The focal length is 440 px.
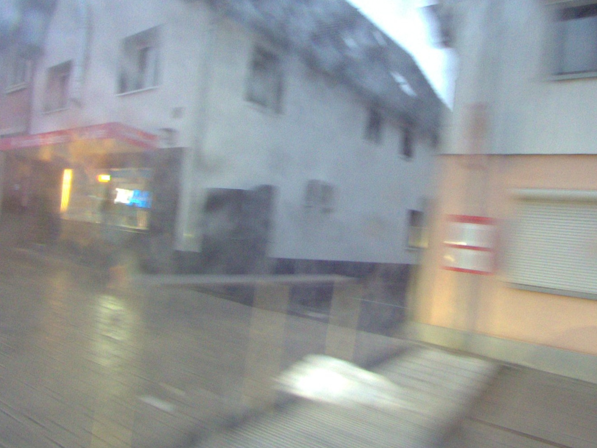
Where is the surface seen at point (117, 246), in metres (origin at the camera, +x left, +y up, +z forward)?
(4.05, -0.50, 10.22)

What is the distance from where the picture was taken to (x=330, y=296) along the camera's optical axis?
12.7m

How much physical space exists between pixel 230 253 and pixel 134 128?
11.9 feet

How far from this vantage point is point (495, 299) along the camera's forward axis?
5.99 metres

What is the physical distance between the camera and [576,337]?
17.7 feet

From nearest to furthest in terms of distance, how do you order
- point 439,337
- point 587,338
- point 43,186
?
point 587,338
point 439,337
point 43,186

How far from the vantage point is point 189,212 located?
902 cm

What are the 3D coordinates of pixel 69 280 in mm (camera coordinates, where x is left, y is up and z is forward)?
(4264, -1031, 8573)

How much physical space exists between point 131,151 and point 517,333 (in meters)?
8.54

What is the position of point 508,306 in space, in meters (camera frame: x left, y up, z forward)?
(-2.89, -1.09, 5.88)

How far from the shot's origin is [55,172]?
13.8 metres

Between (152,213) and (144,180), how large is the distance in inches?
34.3

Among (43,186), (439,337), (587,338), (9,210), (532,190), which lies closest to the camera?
(587,338)

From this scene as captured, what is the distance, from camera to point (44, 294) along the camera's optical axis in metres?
7.11

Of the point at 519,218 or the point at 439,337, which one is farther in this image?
the point at 439,337

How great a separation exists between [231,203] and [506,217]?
5.28 metres

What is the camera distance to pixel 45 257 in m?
11.9

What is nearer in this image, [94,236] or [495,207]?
[495,207]

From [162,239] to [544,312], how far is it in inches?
279

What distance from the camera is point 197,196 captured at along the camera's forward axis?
9042 millimetres

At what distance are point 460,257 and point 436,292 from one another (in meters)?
0.82

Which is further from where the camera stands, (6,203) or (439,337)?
(6,203)

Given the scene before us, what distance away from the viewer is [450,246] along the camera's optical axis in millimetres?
6425
